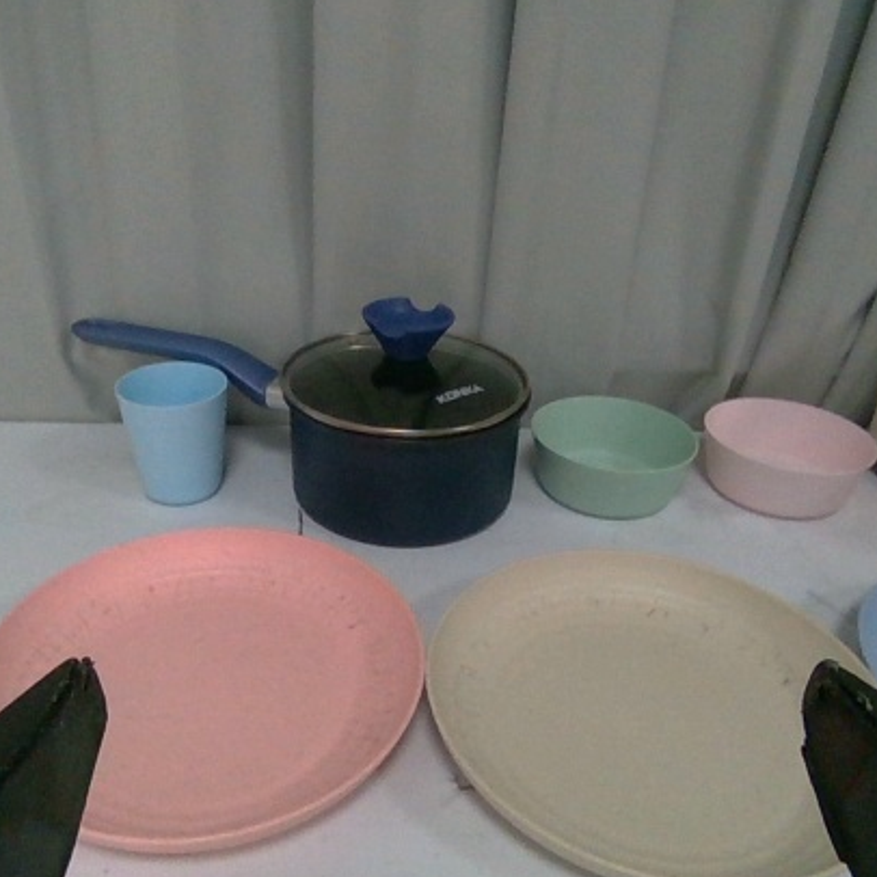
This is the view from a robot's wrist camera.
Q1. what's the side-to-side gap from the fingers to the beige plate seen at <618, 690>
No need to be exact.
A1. Right 131 millimeters.

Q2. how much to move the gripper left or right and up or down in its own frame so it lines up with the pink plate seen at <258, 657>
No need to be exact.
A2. Left 63 millimeters, then down 257 millimeters.

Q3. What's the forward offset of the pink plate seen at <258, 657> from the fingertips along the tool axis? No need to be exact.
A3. 295 millimeters.

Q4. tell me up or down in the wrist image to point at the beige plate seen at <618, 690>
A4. Down.

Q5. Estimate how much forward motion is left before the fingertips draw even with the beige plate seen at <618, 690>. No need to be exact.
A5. 263 millimeters.

